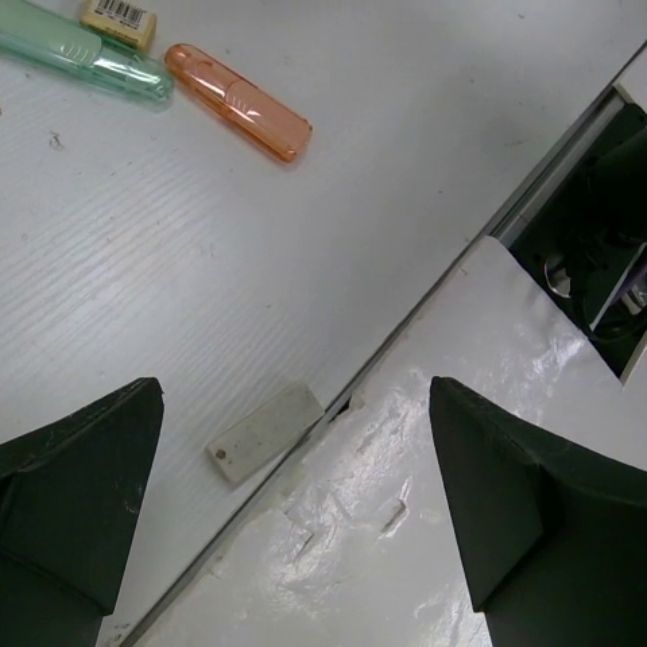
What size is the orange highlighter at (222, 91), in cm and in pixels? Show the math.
Physical size ~ 8.5 cm
Opposite edges: (166, 54), (305, 147)
Size in the image = sqrt((305 - 166)**2 + (147 - 54)**2) = 167 px
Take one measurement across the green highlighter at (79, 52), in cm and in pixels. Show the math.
Physical size ~ 2.2 cm
Opposite edges: (71, 74), (88, 31)
Size in the image = sqrt((88 - 71)**2 + (74 - 31)**2) = 46 px
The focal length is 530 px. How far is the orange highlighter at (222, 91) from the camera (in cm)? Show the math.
Depth = focal length * physical size / size in the image = 530 * 8.5 / 167 = 27.0 cm
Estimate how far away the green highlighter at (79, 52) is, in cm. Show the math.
Depth = focal length * physical size / size in the image = 530 * 2.2 / 46 = 25.3 cm
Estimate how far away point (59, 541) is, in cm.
9.0
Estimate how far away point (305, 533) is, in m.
0.241
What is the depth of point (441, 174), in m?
0.326
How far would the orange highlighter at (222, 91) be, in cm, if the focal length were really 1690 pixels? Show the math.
Depth = focal length * physical size / size in the image = 1690 * 8.5 / 167 = 86.0 cm
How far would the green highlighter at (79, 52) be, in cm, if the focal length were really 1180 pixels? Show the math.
Depth = focal length * physical size / size in the image = 1180 * 2.2 / 46 = 56.4 cm
